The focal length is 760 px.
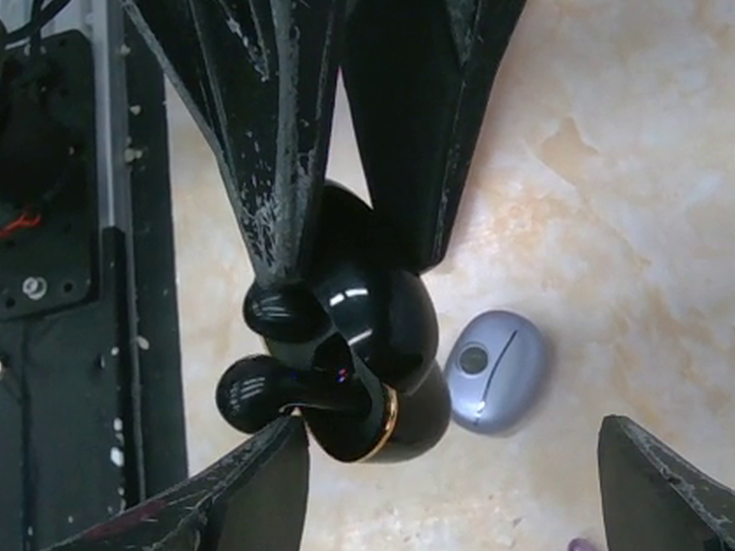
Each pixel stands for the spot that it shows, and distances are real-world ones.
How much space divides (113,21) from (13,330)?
227 millimetres

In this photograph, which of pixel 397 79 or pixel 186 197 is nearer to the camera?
pixel 397 79

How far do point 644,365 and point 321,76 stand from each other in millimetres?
299

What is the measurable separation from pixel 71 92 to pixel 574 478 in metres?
0.410

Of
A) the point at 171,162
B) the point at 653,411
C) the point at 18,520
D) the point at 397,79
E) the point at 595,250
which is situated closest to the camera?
the point at 397,79

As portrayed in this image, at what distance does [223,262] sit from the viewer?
0.471 metres

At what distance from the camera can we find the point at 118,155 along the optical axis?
20.85 inches

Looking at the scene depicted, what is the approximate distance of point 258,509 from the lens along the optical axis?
112mm

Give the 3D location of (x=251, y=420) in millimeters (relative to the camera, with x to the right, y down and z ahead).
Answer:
(-21, 27, 145)

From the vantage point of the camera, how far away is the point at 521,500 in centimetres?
36.8

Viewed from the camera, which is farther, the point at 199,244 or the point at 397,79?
the point at 199,244

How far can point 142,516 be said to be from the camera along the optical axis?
9.6 centimetres

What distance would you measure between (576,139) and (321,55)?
13.02 inches

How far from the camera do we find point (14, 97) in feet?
1.548

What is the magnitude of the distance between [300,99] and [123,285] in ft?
1.308

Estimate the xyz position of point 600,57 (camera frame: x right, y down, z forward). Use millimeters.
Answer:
(136, -127, 434)

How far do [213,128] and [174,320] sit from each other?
34.4 centimetres

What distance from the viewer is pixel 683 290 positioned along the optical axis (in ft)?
1.233

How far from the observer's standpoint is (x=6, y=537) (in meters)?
0.450

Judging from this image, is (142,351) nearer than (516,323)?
No

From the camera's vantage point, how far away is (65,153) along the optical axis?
510 millimetres

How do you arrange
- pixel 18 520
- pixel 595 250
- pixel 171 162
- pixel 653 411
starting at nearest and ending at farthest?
pixel 653 411
pixel 595 250
pixel 18 520
pixel 171 162

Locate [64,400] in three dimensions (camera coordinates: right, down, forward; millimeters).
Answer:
(-177, 75, 472)
